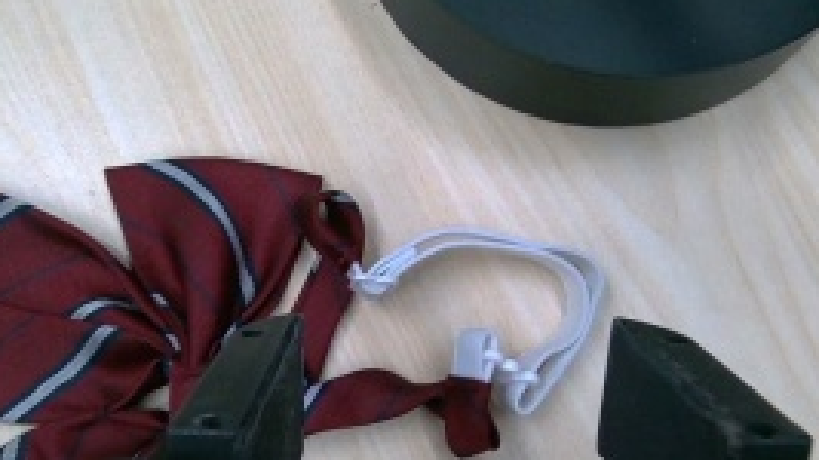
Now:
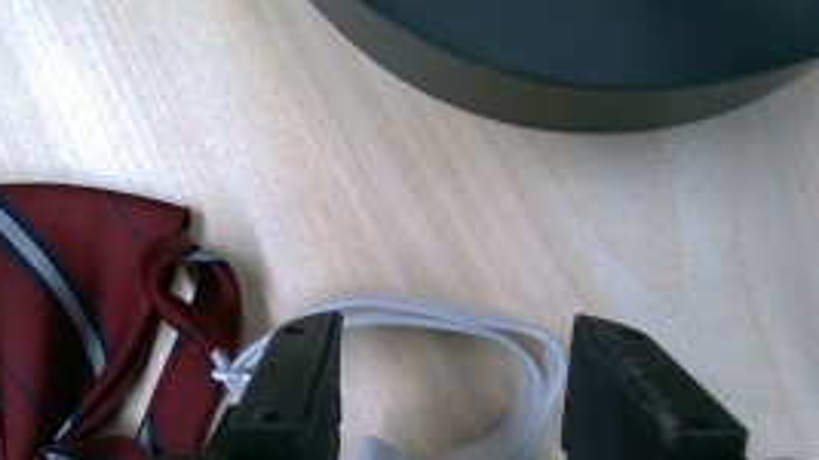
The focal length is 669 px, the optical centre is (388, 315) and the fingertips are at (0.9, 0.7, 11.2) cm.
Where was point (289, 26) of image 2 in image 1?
[394, 56]
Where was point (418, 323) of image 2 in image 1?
[492, 246]
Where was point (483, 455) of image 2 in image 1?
[550, 340]
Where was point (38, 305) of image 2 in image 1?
[216, 239]
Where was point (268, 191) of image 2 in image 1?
[378, 167]
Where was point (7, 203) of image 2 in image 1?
[193, 171]
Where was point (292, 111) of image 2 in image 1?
[396, 113]
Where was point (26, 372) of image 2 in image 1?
[207, 286]
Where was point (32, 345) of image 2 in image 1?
[212, 267]
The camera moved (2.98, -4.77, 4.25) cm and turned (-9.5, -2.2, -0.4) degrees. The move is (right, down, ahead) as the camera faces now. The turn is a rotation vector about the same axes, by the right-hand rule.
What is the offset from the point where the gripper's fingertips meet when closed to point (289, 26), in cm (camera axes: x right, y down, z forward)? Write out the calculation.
Same point in image 1: (394, 56)
Lens distortion: small
With the camera's turn undone = (394, 56) rotated by (9.5, 2.2, 0.4) degrees = (424, -82)
Shift in x = 424 − 289 = 135 px
Pixels from centre = 424 − 388 = 36 px
Depth = (focal length × move right − pixels from centre × move ahead) / shift = (669 × 2.98 − 36 × 4.25) / 135 = (1993.62 − 153) / 135 = 1840.62 / 135 = 13.6 cm
Right of the camera = (x − centre x) × depth / focal length = (289 − 388) × 13.6 / 669 = -2.0 cm
Down from the camera = (y − centre y) × depth / focal length = (26 − 315) × 13.6 / 669 = -5.9 cm
From the fingertips = (right, down, depth) − fingertips = (-2.0, -5.9, 13.6) − (0.9, 0.7, 11.2) = (-2.9, -6.6, 2.4) cm
Would closing now pinch that exact spot? no
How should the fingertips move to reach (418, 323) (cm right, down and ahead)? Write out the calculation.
Same point in image 1: (492, 246)
Lens distortion: small
With the camera's turn undone = (492, 246) rotated by (9.5, 2.2, 0.4) degrees = (523, 131)
Shift in y = 131 − 323 = -192 px
Pixels from centre = 131 − 315 = -184 px
Depth = (focal length × move down − pixels from centre × move ahead) / shift = (669 × (-4.77) − (-184) × 4.25) / (-192) = (-3191.13 − (-782)) / (-192) = -2409.13 / (-192) = 12.5 cm
Right of the camera = (x − centre x) × depth / focal length = (418 − 388) × 12.5 / 669 = 0.6 cm
Down from the camera = (y − centre y) × depth / focal length = (323 − 315) × 12.5 / 669 = 0.1 cm
From the fingertips = (right, down, depth) − fingertips = (0.6, 0.1, 12.5) − (0.9, 0.7, 11.2) = (-0.3, -0.6, 1.3) cm
Would closing now pinch that exact spot? maybe
